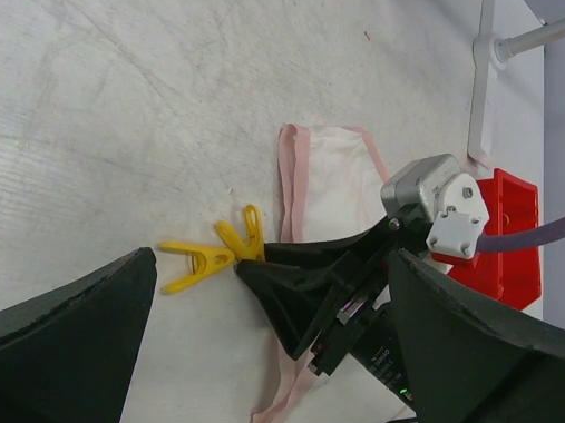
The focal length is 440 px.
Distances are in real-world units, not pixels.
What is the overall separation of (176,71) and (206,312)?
0.574 feet

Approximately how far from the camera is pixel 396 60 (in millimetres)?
499

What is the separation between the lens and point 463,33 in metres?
0.61

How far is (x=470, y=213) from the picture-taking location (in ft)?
0.69

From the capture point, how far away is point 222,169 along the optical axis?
0.34 metres

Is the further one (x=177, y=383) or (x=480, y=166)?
(x=480, y=166)

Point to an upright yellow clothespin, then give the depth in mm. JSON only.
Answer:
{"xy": [240, 243], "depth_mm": 330}

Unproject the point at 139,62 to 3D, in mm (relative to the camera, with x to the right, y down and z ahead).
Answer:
(-97, -101, 297)

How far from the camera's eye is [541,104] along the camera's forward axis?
800 millimetres

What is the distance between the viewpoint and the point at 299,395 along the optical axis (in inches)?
13.03

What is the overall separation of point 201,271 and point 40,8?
0.19 metres

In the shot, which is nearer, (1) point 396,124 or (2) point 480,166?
(1) point 396,124

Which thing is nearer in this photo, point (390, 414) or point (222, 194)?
point (222, 194)

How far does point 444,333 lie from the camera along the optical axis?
3.83 inches

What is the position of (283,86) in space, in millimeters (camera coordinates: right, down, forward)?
(1, -110, 382)

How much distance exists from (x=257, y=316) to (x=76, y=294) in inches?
10.09

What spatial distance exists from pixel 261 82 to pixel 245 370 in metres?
0.23

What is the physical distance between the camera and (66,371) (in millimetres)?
91
